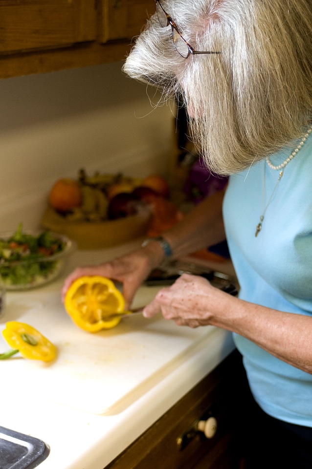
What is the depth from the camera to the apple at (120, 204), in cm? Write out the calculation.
Edge pixels: (107, 211), (135, 211)
Physical size across the line of sight ≈ 7.9 cm
Size in the image = 135 - 107 = 28 px
Focal length ≈ 540 px
Distance from the camera = focal length * physical size / size in the image = 540 * 7.9 / 28 = 152.4 cm
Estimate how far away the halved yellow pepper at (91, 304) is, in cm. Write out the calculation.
Edge pixels: (64, 305), (125, 305)
Physical size across the line of sight ≈ 12.7 cm
Size in the image = 125 - 64 = 61 px
Distance from the camera = focal length * physical size / size in the image = 540 * 12.7 / 61 = 112.4 cm
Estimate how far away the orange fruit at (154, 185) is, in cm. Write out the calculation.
Edge pixels: (143, 180), (168, 194)
Physical size across the line of sight ≈ 9.2 cm
Size in the image = sqrt((168 - 143)^2 + (194 - 180)^2) = 29 px
Distance from the camera = focal length * physical size / size in the image = 540 * 9.2 / 29 = 171.3 cm
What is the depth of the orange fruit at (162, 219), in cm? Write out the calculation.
Edge pixels: (157, 196), (157, 236)
Physical size across the line of sight ≈ 11.3 cm
Size in the image = 236 - 196 = 40 px
Distance from the camera = focal length * physical size / size in the image = 540 * 11.3 / 40 = 152.6 cm
